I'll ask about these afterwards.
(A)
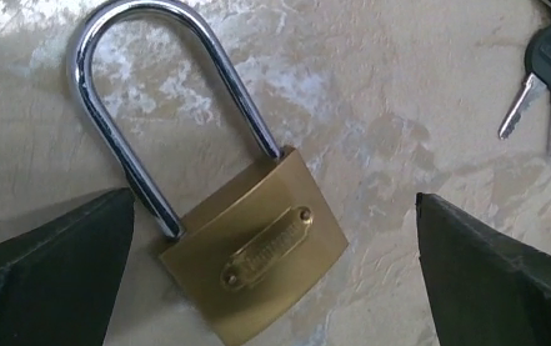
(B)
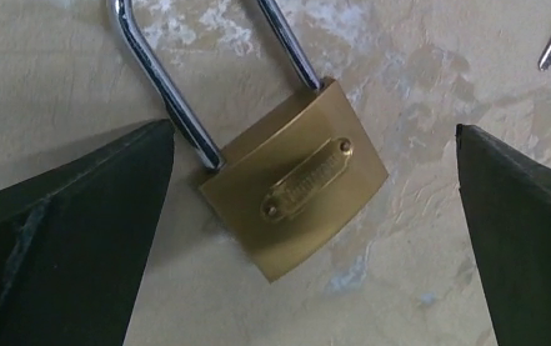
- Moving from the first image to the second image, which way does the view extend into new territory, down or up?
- Down
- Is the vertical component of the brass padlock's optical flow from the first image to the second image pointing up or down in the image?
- Up
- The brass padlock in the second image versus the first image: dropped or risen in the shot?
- Risen
